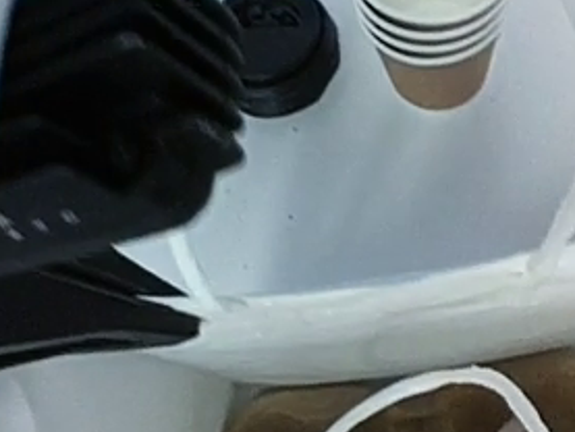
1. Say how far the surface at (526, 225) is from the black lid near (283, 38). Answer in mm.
196 millimeters
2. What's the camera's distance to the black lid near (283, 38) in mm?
457 millimeters
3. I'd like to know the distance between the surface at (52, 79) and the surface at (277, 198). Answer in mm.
390 millimeters
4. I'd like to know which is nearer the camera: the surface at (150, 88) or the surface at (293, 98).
The surface at (150, 88)
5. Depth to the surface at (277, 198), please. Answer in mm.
466 millimeters
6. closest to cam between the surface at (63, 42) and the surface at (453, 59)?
The surface at (63, 42)
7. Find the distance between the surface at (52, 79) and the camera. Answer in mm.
77 millimeters
